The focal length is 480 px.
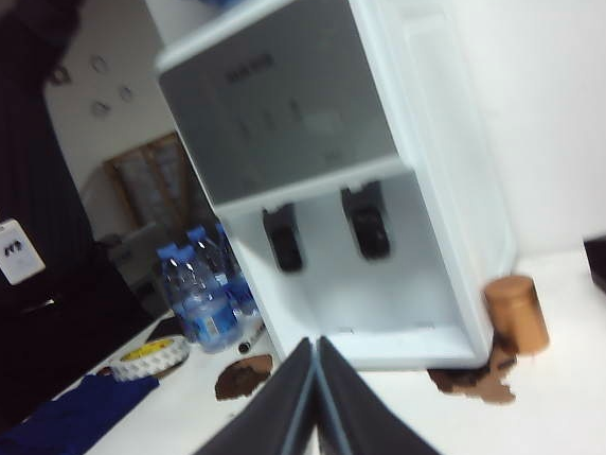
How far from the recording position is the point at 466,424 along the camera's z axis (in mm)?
409

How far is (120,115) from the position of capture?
2.499 m

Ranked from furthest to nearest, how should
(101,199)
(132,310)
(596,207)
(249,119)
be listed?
(101,199)
(132,310)
(596,207)
(249,119)

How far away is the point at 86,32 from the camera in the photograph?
2.490 meters

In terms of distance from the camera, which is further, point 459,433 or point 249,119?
point 249,119

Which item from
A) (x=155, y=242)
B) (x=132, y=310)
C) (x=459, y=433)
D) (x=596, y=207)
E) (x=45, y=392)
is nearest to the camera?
(x=459, y=433)

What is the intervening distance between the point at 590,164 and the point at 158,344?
2.212 ft

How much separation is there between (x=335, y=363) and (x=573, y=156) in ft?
1.970

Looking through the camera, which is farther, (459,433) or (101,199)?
(101,199)

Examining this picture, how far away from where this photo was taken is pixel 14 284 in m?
0.981

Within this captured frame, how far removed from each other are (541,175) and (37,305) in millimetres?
978

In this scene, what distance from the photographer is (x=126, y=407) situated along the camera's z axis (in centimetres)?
65.9

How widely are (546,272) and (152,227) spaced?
1891 millimetres

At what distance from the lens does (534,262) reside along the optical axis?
0.627 metres

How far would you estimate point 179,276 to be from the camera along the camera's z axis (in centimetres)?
73.2

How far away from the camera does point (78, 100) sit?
2.466 m

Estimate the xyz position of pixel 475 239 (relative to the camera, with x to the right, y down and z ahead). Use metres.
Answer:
(0.176, 0.012, 0.492)

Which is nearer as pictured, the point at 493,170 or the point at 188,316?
the point at 493,170

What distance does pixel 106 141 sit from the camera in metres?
2.490

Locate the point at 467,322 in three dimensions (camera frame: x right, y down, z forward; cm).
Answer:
(15.6, 9.0, 45.7)

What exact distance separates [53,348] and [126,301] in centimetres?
18.2

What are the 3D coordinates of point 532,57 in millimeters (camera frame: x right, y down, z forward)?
(267, -197, 560)
